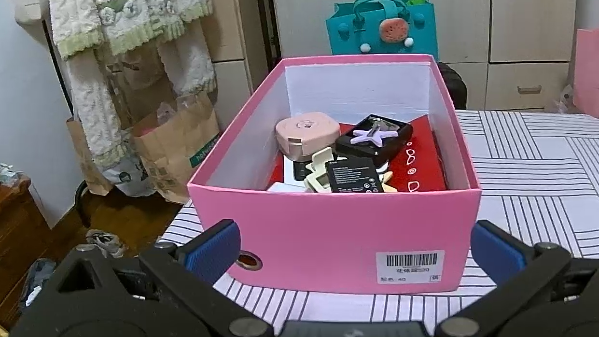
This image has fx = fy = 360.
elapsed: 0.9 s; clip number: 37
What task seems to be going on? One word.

Tidying

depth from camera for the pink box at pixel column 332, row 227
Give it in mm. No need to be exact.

235 millimeters

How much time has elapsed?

0.9 s

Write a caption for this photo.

A two-jawed gripper reaches toward an open box of small items on a striped cloth.

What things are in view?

In view are a pink box holding small items, a striped cloth, a teal bag, paper bags, hanging clothes, cabinets and gripper jaws.

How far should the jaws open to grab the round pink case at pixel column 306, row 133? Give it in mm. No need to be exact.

76 millimeters

